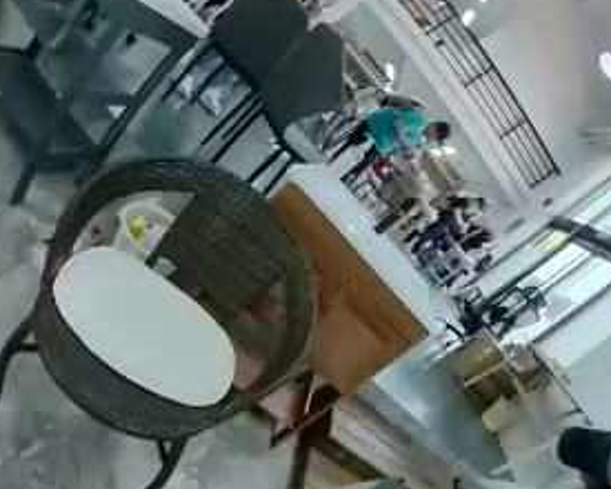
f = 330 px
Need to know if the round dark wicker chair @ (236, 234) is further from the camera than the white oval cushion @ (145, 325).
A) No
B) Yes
B)
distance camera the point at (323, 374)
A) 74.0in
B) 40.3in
B)
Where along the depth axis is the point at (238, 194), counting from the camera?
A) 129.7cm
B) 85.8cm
B)
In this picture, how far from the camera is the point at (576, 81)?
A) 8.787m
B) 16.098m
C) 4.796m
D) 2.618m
C)
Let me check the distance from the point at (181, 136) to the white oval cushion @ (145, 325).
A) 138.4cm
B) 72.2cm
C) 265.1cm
A)
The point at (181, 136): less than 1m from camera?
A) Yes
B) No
B)
